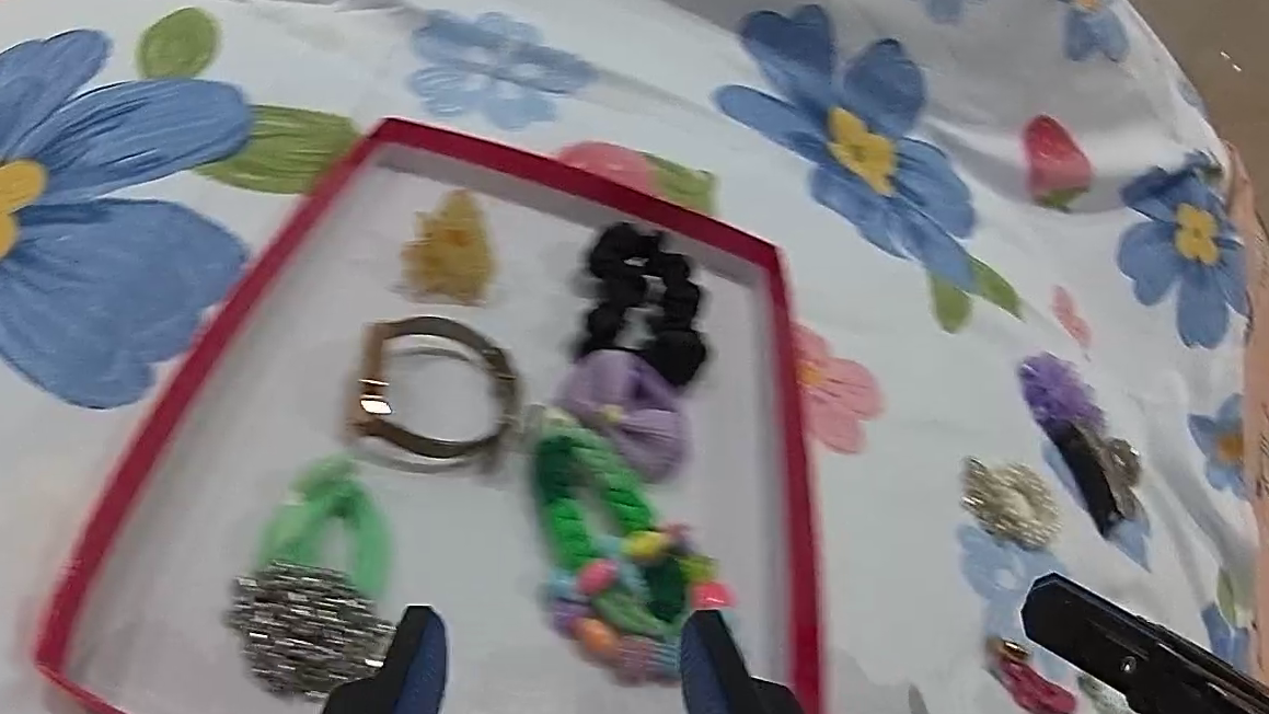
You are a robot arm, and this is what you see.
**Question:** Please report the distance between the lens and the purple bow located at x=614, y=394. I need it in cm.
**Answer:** 24.2 cm

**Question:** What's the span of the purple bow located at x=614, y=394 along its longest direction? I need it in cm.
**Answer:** 5.1 cm

